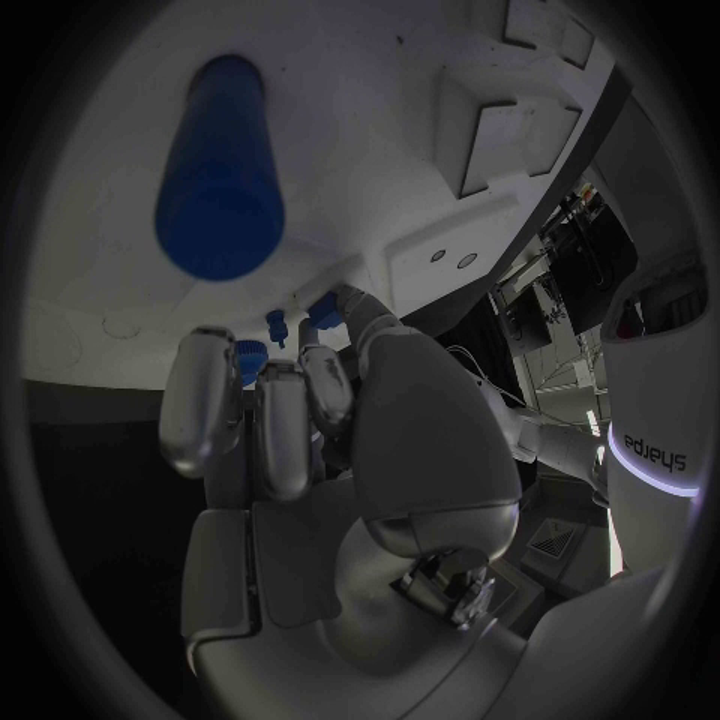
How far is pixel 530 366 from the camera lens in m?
3.208

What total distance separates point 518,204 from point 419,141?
111 millimetres

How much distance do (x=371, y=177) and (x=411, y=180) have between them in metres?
0.023

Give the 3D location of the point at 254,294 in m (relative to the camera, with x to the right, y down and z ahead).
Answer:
(-0.061, -0.031, 0.111)

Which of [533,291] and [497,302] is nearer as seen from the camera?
[533,291]

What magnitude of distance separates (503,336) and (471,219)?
1552 mm

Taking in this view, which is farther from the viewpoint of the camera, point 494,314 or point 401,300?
point 494,314

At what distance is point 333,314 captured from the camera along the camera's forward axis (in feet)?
0.428

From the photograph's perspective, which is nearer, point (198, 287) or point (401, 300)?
point (198, 287)

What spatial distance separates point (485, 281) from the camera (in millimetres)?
303

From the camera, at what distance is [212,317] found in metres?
0.107

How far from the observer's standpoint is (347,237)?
104 mm

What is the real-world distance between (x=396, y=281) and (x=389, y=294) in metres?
0.034

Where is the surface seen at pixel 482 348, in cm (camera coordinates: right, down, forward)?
(96.2, -6.5, 134.6)

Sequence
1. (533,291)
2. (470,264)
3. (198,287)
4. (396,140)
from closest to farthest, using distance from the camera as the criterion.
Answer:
(396,140), (198,287), (470,264), (533,291)

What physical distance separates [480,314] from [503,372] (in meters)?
0.396

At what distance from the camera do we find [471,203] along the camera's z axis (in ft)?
0.353

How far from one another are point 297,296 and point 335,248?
38 mm

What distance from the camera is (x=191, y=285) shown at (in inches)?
2.48

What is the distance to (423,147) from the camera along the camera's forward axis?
0.216ft

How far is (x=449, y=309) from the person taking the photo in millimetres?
383

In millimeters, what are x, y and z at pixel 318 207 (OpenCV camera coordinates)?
(-16, -54, 79)

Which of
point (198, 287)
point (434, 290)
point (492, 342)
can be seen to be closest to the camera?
point (198, 287)
